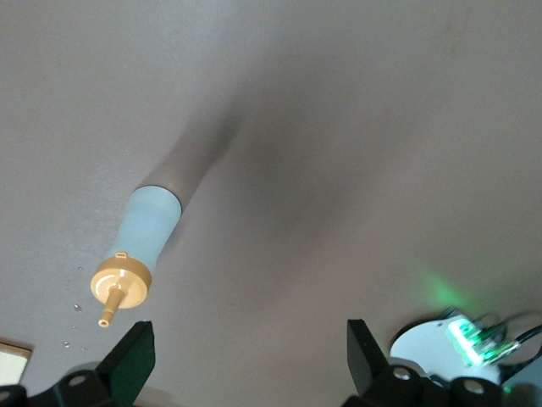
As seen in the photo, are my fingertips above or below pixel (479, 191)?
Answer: In the photo, the fingertips are below pixel (479, 191).
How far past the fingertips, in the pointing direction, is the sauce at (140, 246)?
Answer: The sauce at (140, 246) is 0.186 m ahead.
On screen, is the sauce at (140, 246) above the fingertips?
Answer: Yes.
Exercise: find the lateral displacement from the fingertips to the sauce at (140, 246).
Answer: For the sauce at (140, 246): 0.129 m to the left.
